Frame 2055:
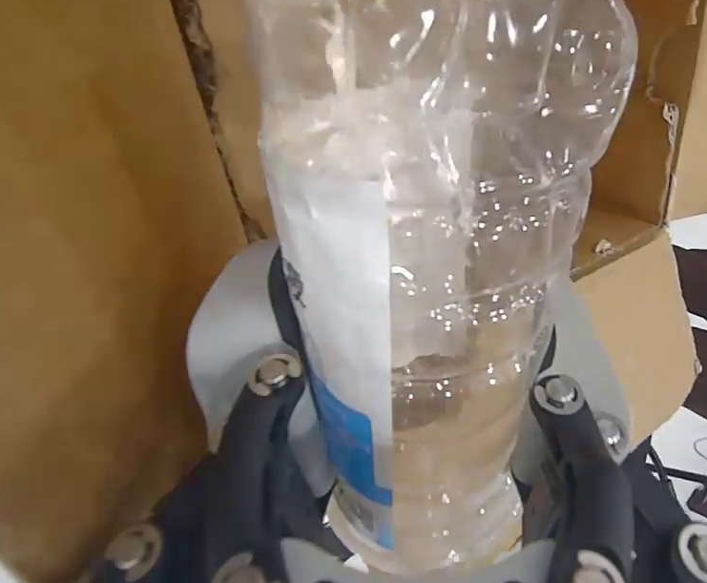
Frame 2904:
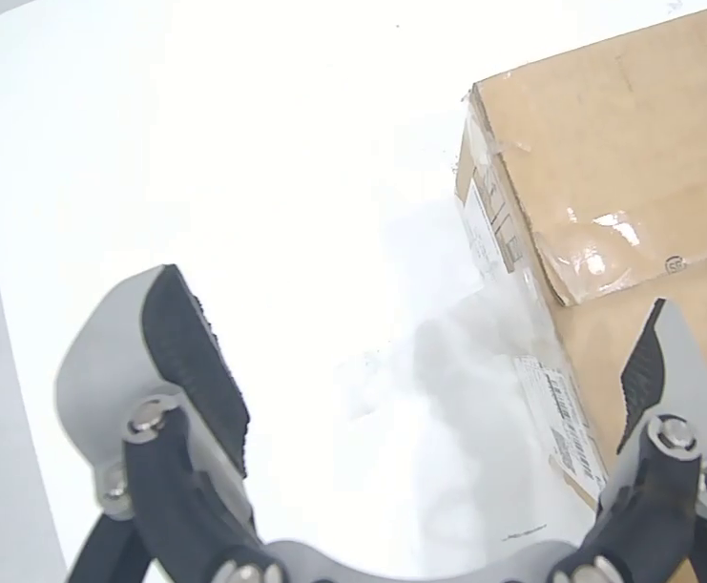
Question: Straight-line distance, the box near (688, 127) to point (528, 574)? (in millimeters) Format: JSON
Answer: {"value_mm": 226}

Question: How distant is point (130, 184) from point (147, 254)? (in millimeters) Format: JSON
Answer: {"value_mm": 63}

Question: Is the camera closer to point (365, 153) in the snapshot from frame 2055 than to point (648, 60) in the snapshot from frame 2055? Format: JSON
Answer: {"value": true}

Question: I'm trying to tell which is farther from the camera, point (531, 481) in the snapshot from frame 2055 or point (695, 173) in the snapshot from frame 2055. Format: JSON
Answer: {"value": "point (695, 173) in the snapshot from frame 2055"}

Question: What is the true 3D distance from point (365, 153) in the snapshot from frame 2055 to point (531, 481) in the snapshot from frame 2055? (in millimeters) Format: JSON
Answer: {"value_mm": 70}

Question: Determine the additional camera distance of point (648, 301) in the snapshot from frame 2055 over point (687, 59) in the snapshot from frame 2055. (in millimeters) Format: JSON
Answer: {"value_mm": 48}

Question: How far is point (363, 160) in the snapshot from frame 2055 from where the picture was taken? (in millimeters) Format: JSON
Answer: {"value_mm": 65}

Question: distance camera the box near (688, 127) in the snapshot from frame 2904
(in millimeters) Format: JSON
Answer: {"value_mm": 194}

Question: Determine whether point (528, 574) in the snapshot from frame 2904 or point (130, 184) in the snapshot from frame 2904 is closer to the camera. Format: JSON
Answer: {"value": "point (528, 574) in the snapshot from frame 2904"}

